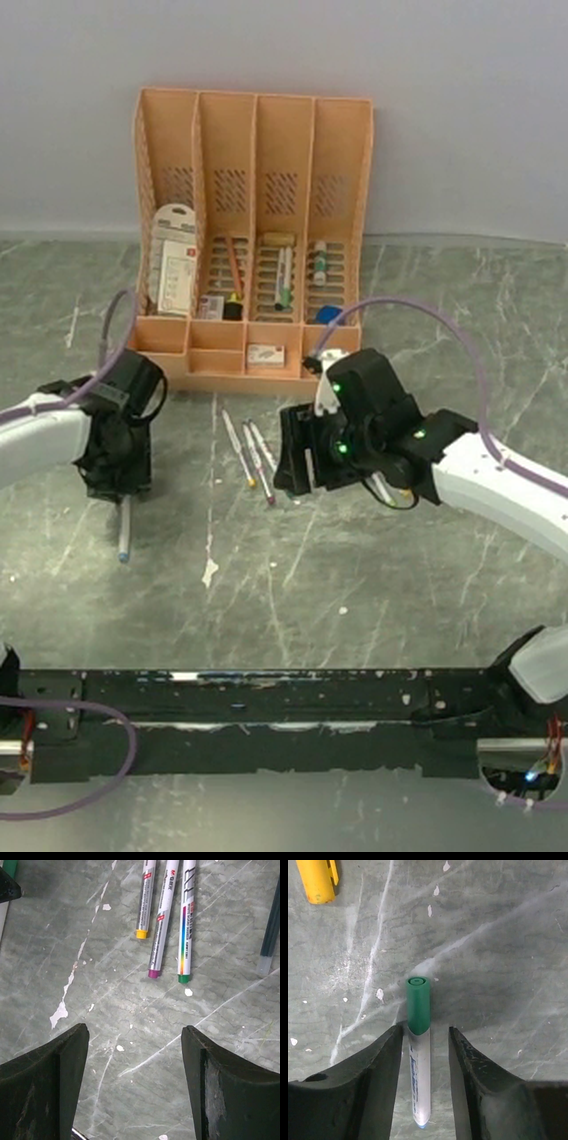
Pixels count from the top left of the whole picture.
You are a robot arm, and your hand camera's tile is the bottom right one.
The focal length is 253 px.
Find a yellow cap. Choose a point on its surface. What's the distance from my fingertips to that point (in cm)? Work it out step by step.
Where the fingertips would meet: pixel (425, 1031), depth: about 14.9 cm
Yellow cap: pixel (318, 880), depth: about 9.9 cm
Ahead = object depth - fingertip depth = 9.9 - 14.9 = -5.0 cm
Right of the fingertips: about -4.1 cm
Down from the fingertips: about -6.6 cm
Straight-line distance = sqrt(ahead^2 + right^2 + down^2) = sqrt((-5.0)^2 + (-4.1)^2 + (-6.6)^2) = 9.2 cm
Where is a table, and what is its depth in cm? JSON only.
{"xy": [550, 947], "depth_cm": 12.6}
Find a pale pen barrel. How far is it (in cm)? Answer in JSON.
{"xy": [419, 1082], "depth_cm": 16.2}
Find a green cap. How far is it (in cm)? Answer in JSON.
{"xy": [418, 1004], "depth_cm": 13.3}
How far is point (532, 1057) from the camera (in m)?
0.17
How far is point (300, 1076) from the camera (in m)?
0.17
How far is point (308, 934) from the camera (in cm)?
12.1
